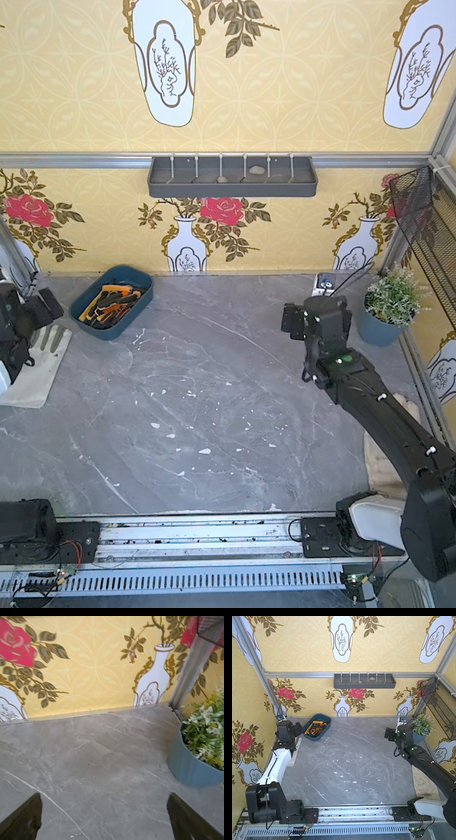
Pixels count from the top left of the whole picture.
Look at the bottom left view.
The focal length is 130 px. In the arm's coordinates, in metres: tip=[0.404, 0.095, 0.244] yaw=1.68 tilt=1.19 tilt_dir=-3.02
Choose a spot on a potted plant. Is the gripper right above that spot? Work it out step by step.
Potted plant: at (212, 749)
Going straight down, the gripper lands at: (106, 830)
Gap right in the picture: about 0.183 m
Gap up in the picture: about 0.092 m
Picture right, in the arm's axes = (cos(yaw), sin(yaw)) = (cos(1.68), sin(1.68)) = (-0.109, 0.994)
Picture up, in the arm's axes = (-sin(yaw), cos(yaw)) = (-0.994, -0.109)
Move = gap right * picture right + gap up * picture up = 0.183 * (-0.109, 0.994) + 0.092 * (-0.994, -0.109) = (-0.111, 0.172) m
Goal = tip + move = (0.404, 0.095) + (-0.111, 0.172) = (0.293, 0.267) m
Distance to move = sqrt((-0.111)^2 + 0.172^2) = 0.205 m
Lined up (within 0.02 m)? 0.205 >= 0.02, so no
